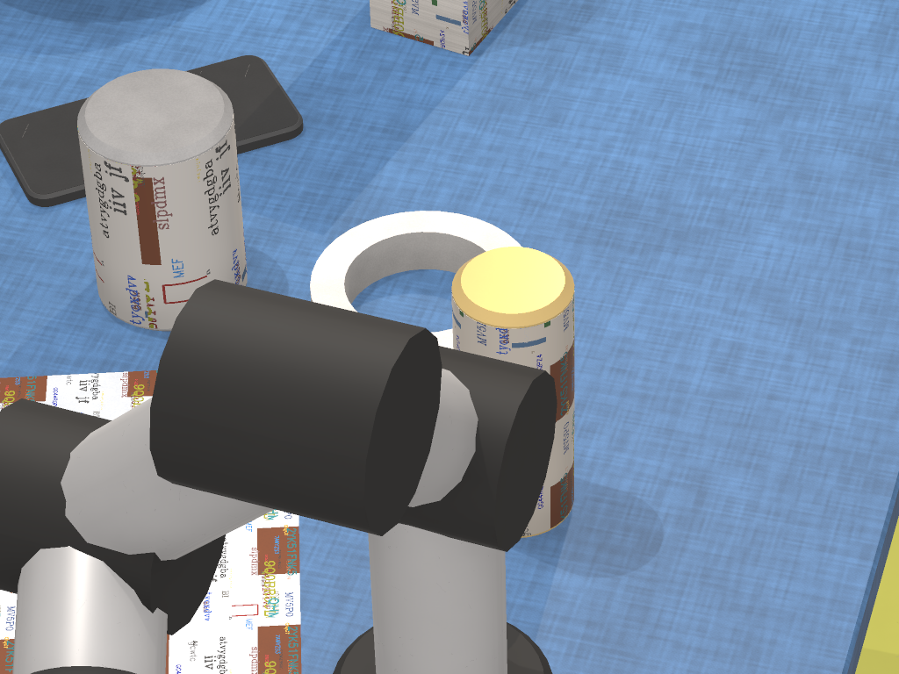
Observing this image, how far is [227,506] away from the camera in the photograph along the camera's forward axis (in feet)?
3.641

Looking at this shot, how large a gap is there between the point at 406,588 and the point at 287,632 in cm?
15.6

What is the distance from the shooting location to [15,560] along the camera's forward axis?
3.852 feet

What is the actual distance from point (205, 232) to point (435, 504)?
0.349 metres

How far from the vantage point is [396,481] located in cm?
109.0

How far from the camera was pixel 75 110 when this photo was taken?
1.699 m

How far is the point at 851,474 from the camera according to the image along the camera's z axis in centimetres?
148.8

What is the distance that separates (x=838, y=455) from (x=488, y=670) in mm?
257

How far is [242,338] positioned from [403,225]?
52.8cm

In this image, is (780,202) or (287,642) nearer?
(287,642)

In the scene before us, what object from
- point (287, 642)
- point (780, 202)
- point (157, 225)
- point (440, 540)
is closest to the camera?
point (440, 540)

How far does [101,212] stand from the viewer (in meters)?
1.537

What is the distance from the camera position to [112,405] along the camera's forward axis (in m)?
1.535

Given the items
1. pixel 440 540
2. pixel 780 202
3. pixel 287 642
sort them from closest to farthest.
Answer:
pixel 440 540
pixel 287 642
pixel 780 202

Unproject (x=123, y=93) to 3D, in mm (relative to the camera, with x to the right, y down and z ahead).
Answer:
(-155, -116, 1539)

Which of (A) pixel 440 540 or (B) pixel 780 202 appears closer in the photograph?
(A) pixel 440 540

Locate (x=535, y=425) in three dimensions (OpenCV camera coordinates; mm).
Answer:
(33, 34, 1247)

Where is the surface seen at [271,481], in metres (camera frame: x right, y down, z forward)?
(-0.059, 0.048, 1.071)

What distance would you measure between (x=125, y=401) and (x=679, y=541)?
277mm

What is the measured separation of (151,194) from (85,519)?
0.382m

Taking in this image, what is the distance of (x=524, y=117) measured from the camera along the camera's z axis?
1.698m

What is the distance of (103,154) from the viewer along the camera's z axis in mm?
1509
